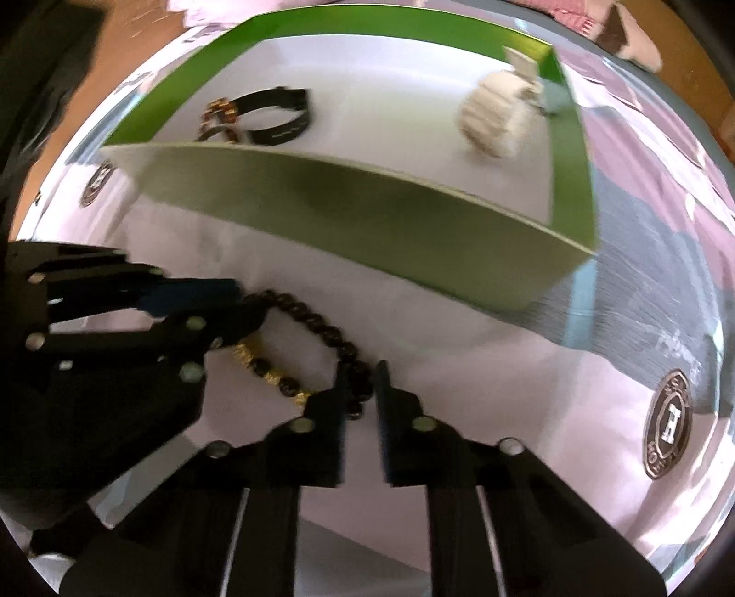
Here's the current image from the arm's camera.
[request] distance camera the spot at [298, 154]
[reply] About 7.7 cm from the camera.
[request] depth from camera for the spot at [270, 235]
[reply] Looks like 15.4 cm.
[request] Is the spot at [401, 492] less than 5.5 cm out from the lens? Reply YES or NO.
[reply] NO
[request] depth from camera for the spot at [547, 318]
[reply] Roughly 12.6 cm.
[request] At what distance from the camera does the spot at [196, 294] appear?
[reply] Approximately 11.6 cm.
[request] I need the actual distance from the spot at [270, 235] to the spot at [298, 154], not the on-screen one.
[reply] Around 8.4 cm, point to point.
